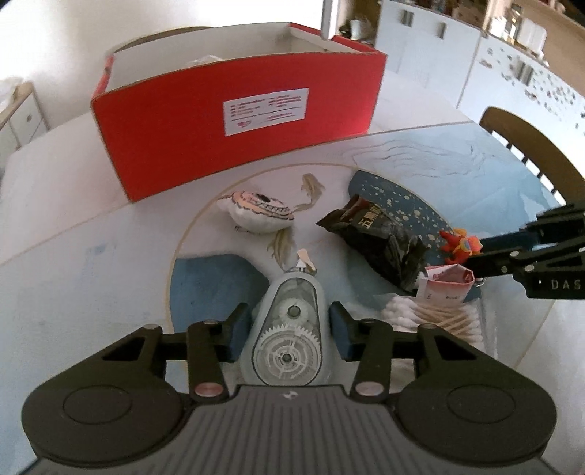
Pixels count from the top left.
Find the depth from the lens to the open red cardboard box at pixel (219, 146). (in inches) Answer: 8.9 in
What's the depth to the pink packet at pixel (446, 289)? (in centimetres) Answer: 15.8 cm
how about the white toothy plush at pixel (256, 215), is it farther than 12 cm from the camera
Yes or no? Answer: Yes
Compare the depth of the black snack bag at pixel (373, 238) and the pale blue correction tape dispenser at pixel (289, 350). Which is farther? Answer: The black snack bag
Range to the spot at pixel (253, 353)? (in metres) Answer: 0.124 m
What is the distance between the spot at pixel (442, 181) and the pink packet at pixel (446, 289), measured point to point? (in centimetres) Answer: 16.3 cm
